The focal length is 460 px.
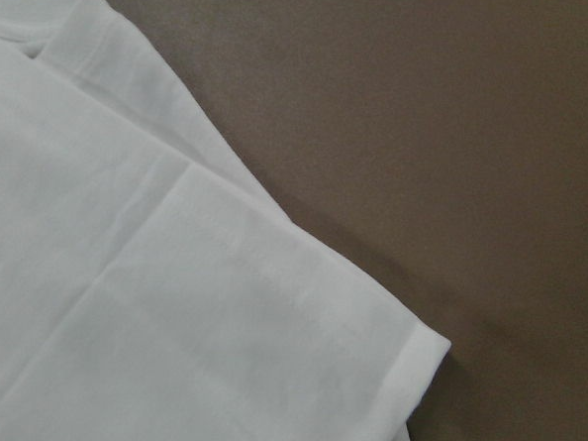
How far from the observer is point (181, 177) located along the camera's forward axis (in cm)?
19.0

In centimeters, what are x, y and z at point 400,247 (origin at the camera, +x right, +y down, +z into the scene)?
(4.0, 1.0, 17.3)

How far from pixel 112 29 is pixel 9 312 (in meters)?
0.133

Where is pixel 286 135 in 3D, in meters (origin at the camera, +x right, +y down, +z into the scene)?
(-0.003, -0.035, 0.190)

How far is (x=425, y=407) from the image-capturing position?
0.160 metres

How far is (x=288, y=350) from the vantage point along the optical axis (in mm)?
170

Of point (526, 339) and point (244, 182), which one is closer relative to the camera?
point (526, 339)

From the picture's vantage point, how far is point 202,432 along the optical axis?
0.169 m

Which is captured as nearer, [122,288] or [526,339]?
[526,339]

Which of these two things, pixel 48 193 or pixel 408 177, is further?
pixel 48 193

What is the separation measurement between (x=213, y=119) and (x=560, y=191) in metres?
0.139

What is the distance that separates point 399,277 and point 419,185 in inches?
1.43

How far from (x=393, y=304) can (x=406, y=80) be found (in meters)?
0.090

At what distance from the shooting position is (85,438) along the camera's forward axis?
17.6 cm

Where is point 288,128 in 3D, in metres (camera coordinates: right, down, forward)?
(-0.002, -0.038, 0.191)

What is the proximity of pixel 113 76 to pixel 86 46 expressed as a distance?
0.021 meters

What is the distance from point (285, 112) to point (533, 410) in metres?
0.144

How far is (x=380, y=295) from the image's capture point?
167mm

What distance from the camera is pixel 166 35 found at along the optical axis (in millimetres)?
210

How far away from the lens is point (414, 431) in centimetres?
15.9

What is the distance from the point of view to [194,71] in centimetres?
20.4
